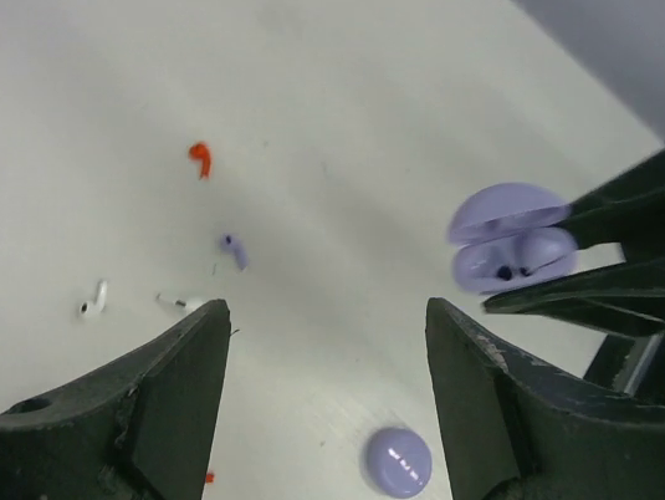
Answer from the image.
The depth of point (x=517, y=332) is 44.9 centimeters.
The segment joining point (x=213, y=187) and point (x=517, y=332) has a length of 30.4 centimeters.
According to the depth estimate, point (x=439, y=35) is 54.1 centimeters from the camera.
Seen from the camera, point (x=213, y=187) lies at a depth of 40.9 centimeters.
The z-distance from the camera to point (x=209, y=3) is 46.7 centimeters.
